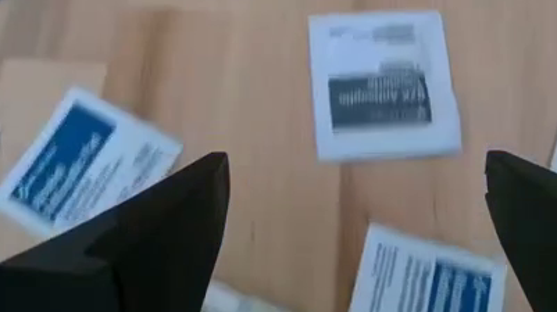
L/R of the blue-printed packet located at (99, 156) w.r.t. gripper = Left
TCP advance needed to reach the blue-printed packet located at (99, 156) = 4.8 centimetres
